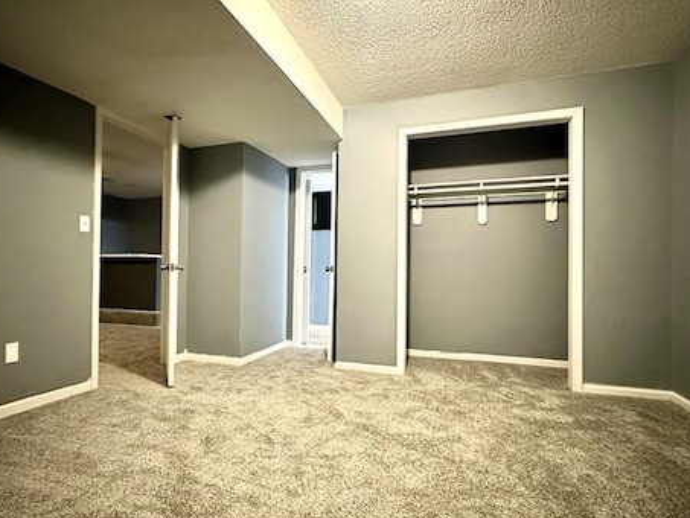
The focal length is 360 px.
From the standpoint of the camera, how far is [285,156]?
3786mm

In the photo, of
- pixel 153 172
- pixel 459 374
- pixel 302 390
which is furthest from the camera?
pixel 153 172

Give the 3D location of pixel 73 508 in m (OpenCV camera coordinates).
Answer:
(-0.95, 0.87, 1.16)

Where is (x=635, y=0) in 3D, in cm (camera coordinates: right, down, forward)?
(148, -132, 202)

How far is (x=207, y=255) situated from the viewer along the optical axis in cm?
343

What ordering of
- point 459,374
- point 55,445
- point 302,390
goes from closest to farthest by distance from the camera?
1. point 55,445
2. point 302,390
3. point 459,374

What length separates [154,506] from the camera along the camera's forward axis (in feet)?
3.91

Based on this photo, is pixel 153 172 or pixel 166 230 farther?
pixel 153 172

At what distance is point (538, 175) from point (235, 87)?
281 centimetres

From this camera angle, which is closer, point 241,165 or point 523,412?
point 523,412

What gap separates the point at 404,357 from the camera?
3091mm

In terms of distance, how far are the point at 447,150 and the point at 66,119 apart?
3280mm

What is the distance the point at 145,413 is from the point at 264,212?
2.23 metres

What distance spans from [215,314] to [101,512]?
227 centimetres

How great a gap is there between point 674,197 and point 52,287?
4116mm

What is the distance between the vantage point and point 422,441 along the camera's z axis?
1.81 metres

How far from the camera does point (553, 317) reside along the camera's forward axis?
11.3 ft

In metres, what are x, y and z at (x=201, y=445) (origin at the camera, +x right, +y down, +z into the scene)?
(-0.69, 0.89, 1.64)

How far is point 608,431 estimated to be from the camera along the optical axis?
2006mm

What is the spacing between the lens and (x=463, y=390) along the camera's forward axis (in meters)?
2.64

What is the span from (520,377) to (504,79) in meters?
2.31

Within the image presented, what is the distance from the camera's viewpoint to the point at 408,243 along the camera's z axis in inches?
151

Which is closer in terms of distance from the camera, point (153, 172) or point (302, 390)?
point (302, 390)
